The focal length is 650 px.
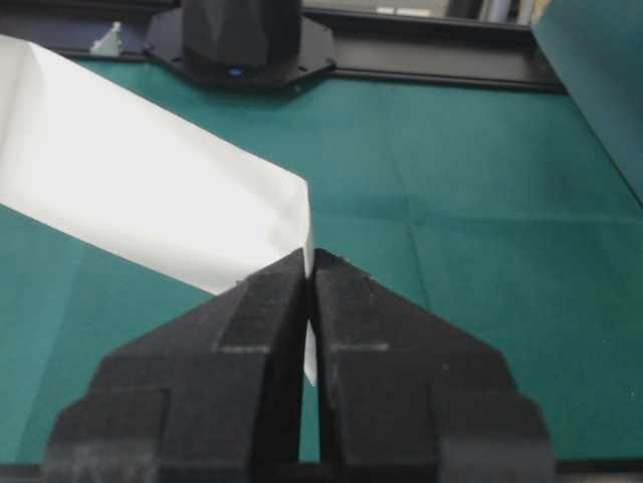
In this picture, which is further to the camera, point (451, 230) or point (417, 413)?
point (451, 230)

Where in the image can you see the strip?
[142, 192]

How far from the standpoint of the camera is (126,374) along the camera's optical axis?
8.1cm

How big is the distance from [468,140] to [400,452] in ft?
1.641

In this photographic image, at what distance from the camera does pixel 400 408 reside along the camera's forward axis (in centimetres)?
7.8

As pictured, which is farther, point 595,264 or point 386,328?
point 595,264

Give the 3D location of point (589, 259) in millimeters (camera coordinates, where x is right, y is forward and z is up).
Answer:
(185, 446, -5)

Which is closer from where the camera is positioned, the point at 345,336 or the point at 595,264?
the point at 345,336

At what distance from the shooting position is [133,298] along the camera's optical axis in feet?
1.184

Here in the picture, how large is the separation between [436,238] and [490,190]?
82mm

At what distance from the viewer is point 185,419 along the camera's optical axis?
77 millimetres

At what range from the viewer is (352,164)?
0.496 meters

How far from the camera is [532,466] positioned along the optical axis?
69 millimetres

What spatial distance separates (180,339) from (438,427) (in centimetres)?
3.9

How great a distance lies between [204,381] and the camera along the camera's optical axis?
0.265 ft

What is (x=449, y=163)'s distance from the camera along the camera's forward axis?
515 millimetres

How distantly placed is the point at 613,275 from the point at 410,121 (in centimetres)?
21.1

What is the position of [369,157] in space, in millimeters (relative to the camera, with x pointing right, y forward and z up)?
(40, 506, 73)
